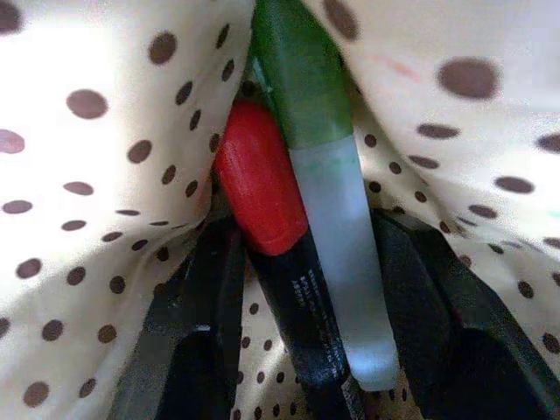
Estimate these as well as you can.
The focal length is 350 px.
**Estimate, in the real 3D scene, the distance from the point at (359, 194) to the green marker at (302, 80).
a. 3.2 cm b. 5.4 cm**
a

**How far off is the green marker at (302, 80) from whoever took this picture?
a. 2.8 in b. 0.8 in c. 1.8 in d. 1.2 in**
a

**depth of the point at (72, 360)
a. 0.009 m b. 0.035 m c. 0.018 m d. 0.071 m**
d

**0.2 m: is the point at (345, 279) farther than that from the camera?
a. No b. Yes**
a

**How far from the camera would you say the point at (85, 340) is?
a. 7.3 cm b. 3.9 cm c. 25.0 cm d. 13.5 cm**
a

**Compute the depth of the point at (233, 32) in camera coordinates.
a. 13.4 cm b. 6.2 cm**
b

